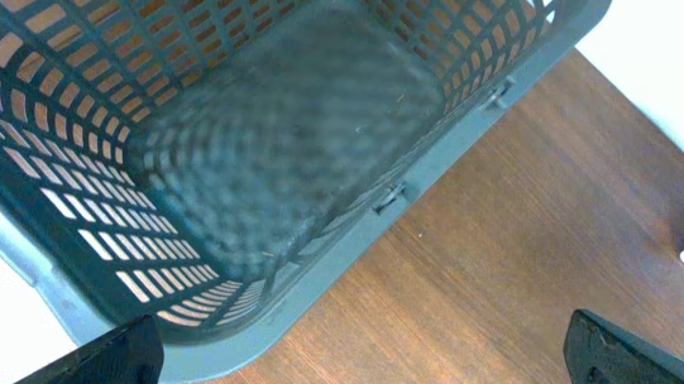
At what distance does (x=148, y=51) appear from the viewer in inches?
15.94

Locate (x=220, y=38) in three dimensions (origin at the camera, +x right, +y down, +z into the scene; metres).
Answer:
(-0.138, -0.176, 0.478)

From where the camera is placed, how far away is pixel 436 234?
527 millimetres

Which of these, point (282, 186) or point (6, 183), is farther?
point (282, 186)

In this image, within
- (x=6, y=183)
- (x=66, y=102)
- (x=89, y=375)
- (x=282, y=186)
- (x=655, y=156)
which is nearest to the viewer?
(x=89, y=375)

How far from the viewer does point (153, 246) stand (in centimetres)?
36.2

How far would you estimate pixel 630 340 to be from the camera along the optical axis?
2.87 inches

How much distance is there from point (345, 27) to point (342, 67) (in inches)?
2.40

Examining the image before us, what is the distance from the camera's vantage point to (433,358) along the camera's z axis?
1.619 feet

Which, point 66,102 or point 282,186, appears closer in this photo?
point 66,102

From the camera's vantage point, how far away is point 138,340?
89 millimetres

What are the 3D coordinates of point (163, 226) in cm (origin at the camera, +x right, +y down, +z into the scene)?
(-18.8, 3.7, 44.5)

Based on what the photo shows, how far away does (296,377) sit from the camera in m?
0.477

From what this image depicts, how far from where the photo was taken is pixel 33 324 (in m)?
0.464

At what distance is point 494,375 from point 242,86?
18.83 inches

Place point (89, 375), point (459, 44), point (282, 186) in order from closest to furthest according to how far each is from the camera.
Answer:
point (89, 375), point (459, 44), point (282, 186)

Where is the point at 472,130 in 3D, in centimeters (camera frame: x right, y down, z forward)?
(8.1, -3.8, 25.0)

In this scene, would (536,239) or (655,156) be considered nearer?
(536,239)

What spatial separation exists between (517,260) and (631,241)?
17.7cm

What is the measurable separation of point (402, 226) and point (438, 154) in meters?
0.288

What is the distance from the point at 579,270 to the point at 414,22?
395mm

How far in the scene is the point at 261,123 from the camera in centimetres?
51.4

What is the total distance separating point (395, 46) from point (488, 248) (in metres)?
0.298
